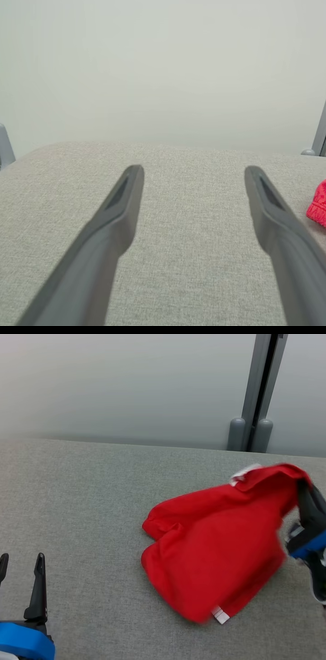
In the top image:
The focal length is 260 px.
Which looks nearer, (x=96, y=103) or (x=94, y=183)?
(x=94, y=183)

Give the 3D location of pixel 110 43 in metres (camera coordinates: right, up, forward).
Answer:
(-0.133, 0.305, 0.688)

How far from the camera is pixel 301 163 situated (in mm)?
405

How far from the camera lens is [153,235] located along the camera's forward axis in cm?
28.4

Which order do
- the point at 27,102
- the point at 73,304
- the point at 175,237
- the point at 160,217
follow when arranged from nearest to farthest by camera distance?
the point at 73,304 < the point at 175,237 < the point at 160,217 < the point at 27,102

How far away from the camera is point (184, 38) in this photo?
639 millimetres

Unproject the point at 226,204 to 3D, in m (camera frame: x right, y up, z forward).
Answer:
(0.077, -0.051, 0.316)

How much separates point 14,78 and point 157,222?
0.724 m

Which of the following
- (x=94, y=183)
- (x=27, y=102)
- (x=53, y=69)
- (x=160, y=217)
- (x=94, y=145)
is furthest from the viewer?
(x=27, y=102)

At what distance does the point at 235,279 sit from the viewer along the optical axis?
0.757ft

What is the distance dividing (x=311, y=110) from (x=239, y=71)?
218 mm

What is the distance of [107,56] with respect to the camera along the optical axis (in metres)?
0.708

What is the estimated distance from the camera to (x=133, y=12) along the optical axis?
2.095 ft

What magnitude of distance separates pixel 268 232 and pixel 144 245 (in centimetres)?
21.4

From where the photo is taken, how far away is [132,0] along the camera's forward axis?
62.4 centimetres

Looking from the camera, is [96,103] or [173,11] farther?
[96,103]

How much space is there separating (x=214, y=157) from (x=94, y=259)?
0.373 m

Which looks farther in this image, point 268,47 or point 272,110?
point 272,110

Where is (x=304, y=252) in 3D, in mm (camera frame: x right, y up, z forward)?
(35, -23, 62)

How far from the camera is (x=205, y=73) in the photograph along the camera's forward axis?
66.9 centimetres

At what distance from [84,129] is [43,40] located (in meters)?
0.260

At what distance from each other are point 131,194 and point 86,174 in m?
0.325

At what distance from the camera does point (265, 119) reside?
0.691 meters
